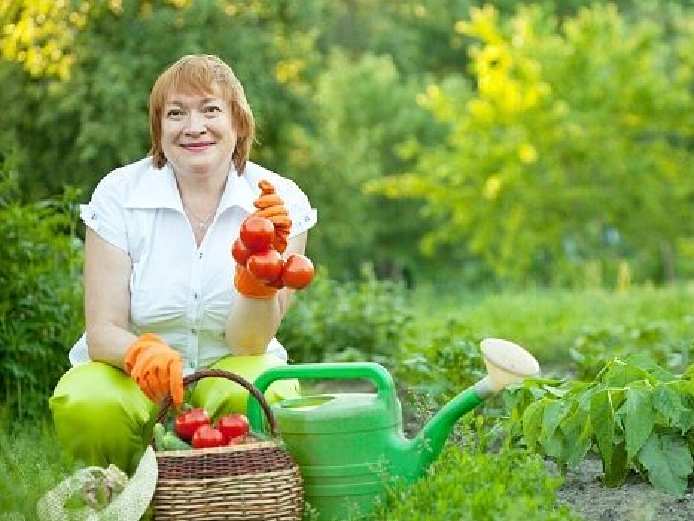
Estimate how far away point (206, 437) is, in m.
3.115
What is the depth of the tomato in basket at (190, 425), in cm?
318.8
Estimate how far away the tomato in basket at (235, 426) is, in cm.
314.5
